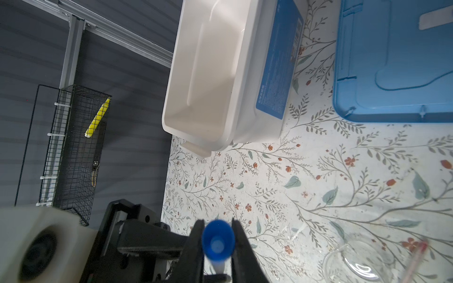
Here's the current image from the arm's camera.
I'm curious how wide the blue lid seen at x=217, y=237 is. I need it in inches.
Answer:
0.6 in
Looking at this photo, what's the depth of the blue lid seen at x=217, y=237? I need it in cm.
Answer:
Approximately 7.3 cm.
